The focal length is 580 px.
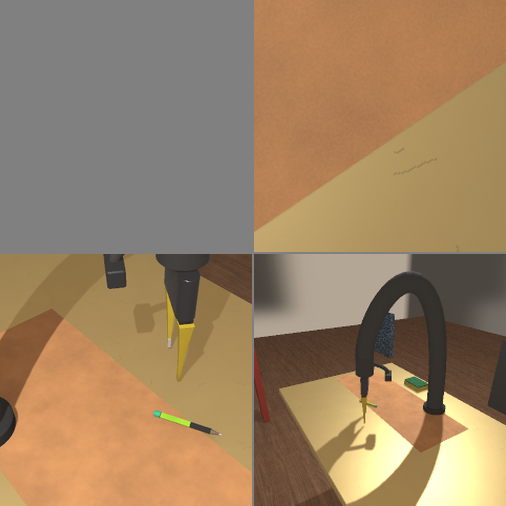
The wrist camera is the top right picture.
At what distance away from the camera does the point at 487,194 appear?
6.95 inches

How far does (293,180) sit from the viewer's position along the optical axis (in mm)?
167

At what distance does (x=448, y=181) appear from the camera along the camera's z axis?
175mm

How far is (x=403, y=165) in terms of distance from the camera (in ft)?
0.567
